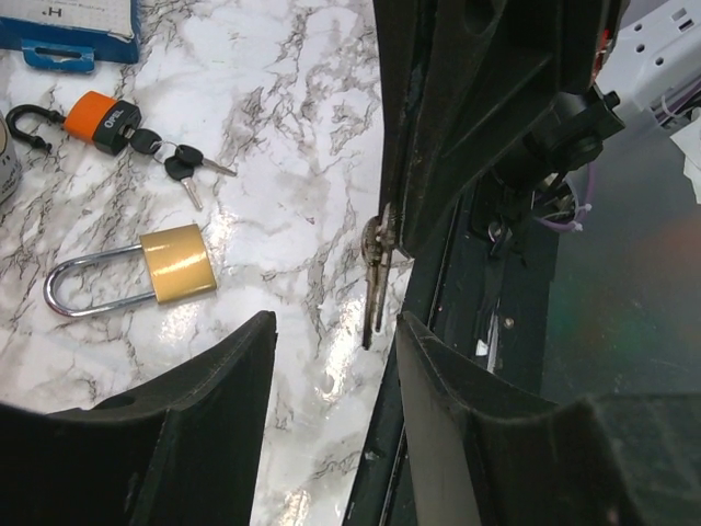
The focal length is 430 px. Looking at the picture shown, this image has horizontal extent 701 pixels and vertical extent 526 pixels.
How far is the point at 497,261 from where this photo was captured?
1.493 ft

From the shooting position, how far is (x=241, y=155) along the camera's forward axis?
0.400m

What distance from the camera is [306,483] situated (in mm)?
321

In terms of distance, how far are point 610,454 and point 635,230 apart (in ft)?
2.044

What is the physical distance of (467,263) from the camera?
443 millimetres

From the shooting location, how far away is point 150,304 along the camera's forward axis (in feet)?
1.078

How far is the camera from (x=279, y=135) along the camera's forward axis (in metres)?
0.422

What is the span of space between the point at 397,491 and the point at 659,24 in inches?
16.67

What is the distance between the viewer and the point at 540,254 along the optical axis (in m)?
0.478

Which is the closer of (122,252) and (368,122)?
(122,252)

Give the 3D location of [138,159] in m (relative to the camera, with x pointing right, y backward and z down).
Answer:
(-0.184, -0.365, -0.093)

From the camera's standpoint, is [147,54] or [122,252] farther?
[147,54]

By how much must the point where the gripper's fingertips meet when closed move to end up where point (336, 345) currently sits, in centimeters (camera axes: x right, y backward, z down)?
(-0.8, -21.7, 4.7)

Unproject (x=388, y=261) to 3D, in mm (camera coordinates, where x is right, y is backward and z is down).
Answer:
(12, -151, -2)

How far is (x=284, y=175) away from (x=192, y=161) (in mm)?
83

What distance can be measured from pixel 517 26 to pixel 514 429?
0.131 m

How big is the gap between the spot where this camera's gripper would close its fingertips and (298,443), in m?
0.217

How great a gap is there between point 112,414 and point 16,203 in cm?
34.3

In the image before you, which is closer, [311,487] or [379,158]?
[311,487]

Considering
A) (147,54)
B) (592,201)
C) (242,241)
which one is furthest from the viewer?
(592,201)

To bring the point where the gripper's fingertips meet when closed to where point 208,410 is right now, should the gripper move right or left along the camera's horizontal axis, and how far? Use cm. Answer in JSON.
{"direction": "left", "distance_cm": 2.1}

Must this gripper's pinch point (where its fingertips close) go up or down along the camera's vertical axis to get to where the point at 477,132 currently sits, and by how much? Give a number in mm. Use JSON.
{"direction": "up", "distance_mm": 68}

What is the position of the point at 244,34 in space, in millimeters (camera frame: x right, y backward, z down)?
(-115, -452, -248)

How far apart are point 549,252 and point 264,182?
322 mm

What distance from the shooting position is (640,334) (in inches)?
19.18

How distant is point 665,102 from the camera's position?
634mm

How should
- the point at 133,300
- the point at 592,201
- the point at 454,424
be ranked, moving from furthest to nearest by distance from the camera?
the point at 592,201, the point at 133,300, the point at 454,424
